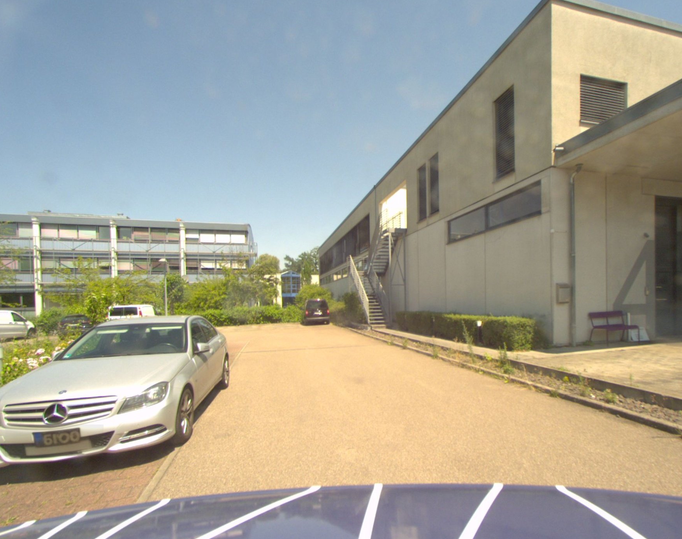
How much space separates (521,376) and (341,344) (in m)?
8.92

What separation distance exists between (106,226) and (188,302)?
15269 millimetres

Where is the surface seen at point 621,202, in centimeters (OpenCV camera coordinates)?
(775, -185, 920)

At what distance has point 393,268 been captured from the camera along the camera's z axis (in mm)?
21093

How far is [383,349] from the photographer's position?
12437 mm

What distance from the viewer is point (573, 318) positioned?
8.48m

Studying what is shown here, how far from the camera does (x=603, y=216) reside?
901 centimetres

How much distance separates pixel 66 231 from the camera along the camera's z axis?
3699cm

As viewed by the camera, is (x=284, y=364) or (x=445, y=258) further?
(x=445, y=258)

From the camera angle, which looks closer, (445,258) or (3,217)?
(445,258)

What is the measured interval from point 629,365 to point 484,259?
5641 mm

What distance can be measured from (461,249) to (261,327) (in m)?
17.3

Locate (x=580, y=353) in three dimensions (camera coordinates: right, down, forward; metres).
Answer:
(6.14, 2.13, 8.26)

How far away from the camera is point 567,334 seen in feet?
28.2

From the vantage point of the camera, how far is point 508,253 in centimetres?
1042

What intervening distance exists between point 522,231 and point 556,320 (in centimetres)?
274

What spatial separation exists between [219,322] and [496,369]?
24.0m

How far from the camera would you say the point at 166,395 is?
156 inches

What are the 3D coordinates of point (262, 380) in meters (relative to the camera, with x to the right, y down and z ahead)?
(-1.73, 2.55, 8.10)

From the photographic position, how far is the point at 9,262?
118 ft

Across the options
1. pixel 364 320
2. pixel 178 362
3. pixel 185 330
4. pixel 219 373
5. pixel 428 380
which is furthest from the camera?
pixel 364 320

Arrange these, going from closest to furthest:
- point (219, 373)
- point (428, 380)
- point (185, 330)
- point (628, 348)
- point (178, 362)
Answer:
point (178, 362) → point (185, 330) → point (219, 373) → point (428, 380) → point (628, 348)

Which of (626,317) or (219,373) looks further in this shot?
(626,317)
